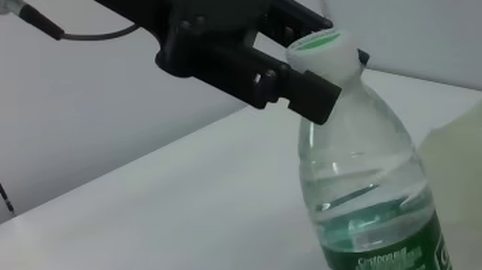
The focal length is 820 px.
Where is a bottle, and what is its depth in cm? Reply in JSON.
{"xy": [367, 194], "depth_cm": 37.6}
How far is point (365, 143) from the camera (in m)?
0.374
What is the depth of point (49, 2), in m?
0.839
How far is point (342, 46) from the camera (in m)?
0.360
